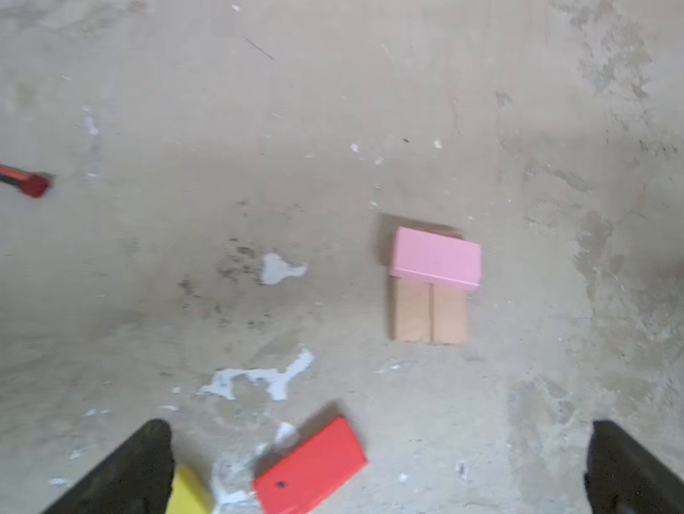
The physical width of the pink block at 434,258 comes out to 0.032 metres.
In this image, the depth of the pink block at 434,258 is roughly 0.285 metres.
